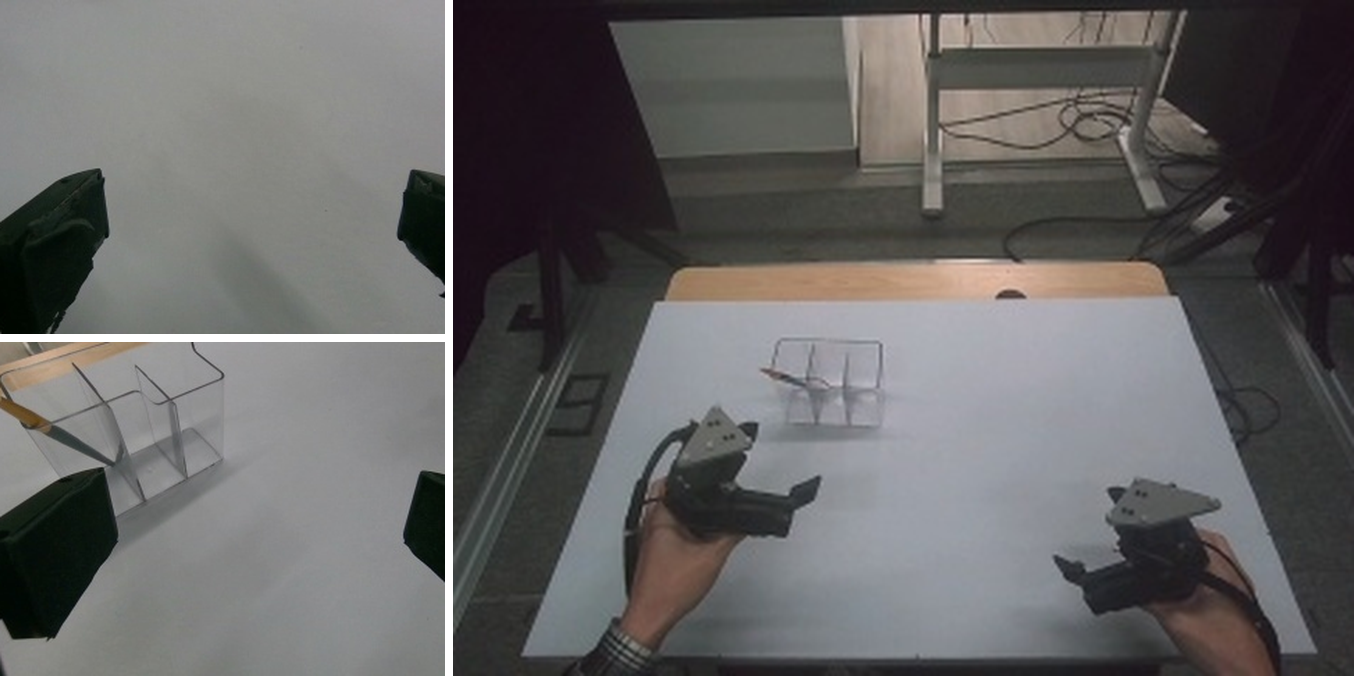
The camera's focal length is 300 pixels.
### Can you tell me which is farther away, the spot at <319, 559> or the brush located at <52, 430>?
The spot at <319, 559>

### Straight-line distance, the brush located at <52, 430> to the spot at <173, 658>?
14.9cm

### the depth at the spot at <173, 658>?
18.9cm

### Guess how far the spot at <191, 513> is from the lens.
25.0cm

